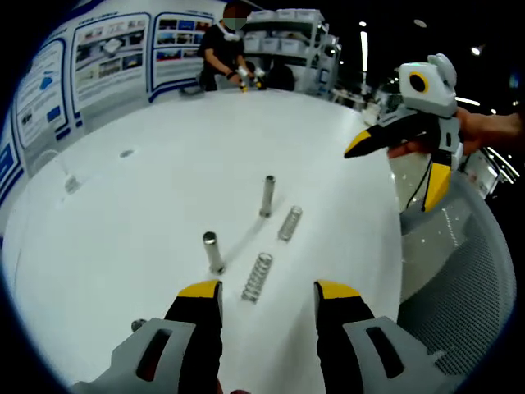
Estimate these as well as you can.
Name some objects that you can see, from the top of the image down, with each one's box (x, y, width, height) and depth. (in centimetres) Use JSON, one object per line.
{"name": "silver metal pin", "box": [259, 176, 17, 42], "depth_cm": 22.4}
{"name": "metal spring", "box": [278, 206, 25, 35], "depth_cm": 20.7}
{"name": "silver metal pin", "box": [203, 231, 22, 43], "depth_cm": 15.1}
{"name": "metal spring", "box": [241, 253, 32, 50], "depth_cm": 17.0}

